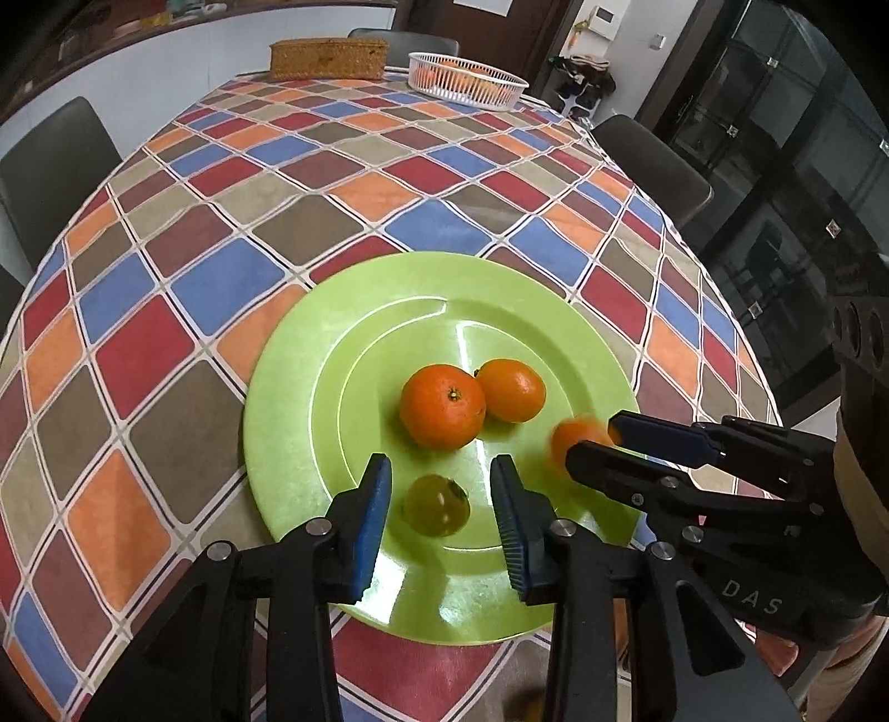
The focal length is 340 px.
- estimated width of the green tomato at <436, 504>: 1 inch
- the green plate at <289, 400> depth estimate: 6 inches
